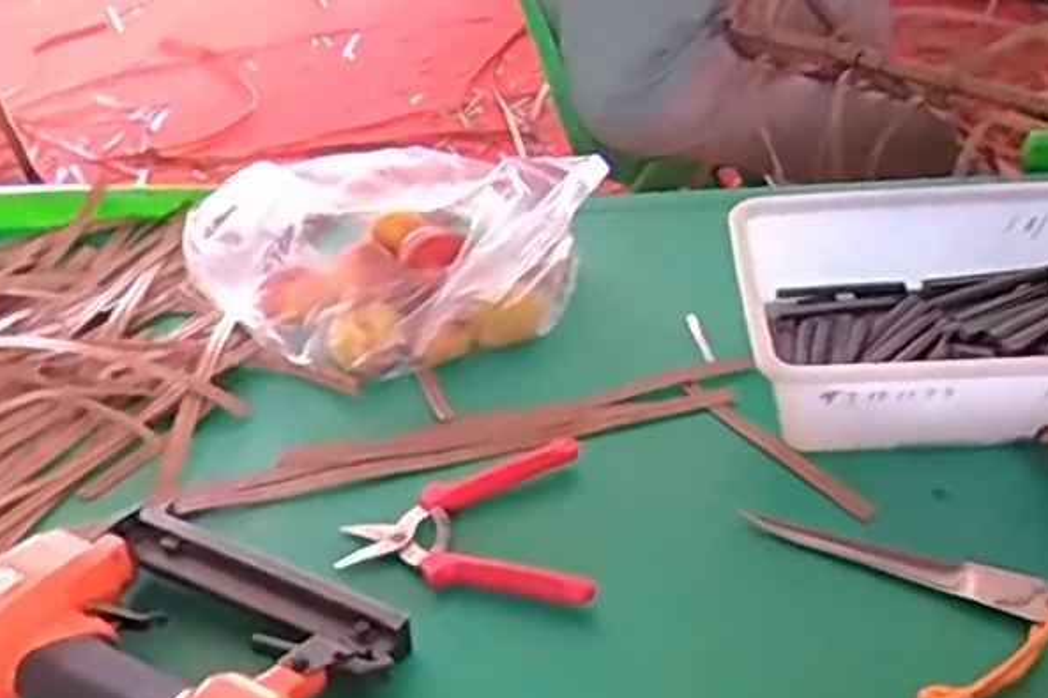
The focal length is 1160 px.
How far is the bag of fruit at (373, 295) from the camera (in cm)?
82.9
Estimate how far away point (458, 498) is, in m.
0.679
